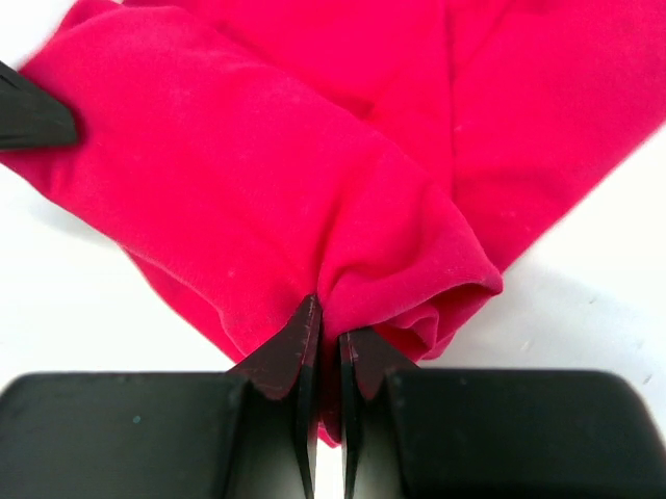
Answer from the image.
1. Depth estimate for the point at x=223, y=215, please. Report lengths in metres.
The depth is 0.147 metres.
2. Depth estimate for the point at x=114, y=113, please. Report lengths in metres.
The depth is 0.153 metres.
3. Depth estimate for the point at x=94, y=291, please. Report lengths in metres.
The depth is 0.239 metres.
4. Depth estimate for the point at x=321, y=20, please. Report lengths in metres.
The depth is 0.187 metres.
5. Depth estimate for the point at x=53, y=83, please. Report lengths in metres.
The depth is 0.154 metres.
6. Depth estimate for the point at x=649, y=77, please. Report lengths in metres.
The depth is 0.167 metres.
